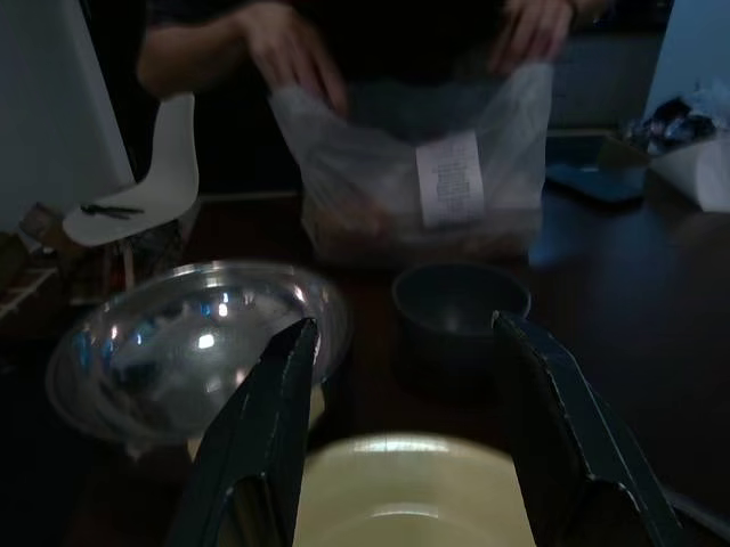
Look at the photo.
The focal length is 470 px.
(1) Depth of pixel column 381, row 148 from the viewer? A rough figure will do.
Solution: roughly 43 cm
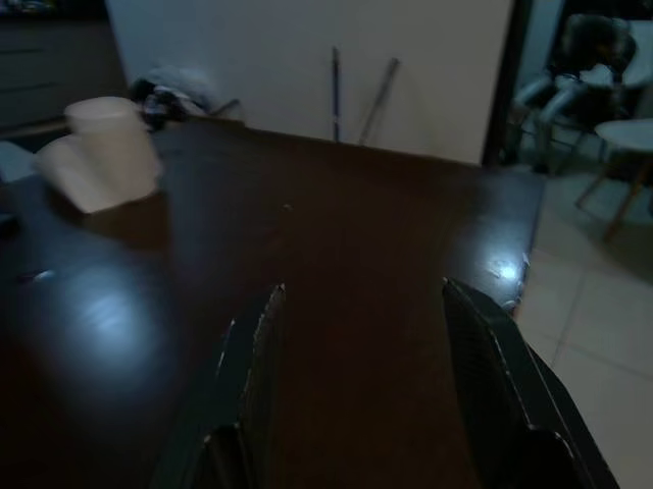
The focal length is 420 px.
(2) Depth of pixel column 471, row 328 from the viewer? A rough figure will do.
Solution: roughly 9 cm
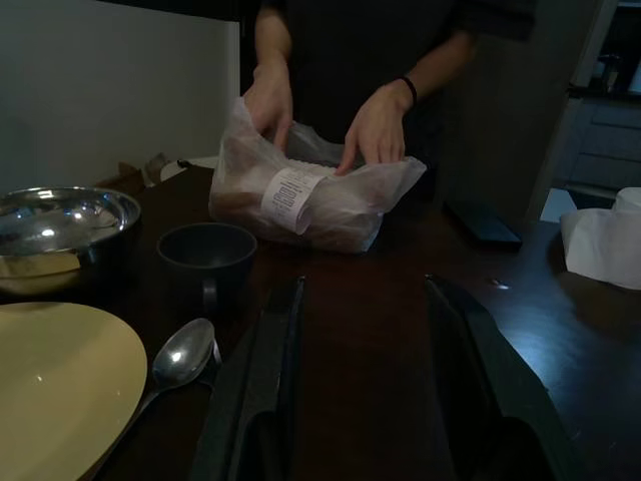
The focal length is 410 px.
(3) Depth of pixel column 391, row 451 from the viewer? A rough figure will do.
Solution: roughly 28 cm
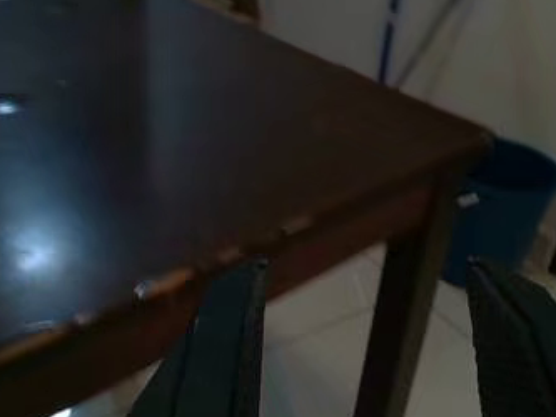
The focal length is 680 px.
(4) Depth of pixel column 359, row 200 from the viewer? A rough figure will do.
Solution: roughly 45 cm
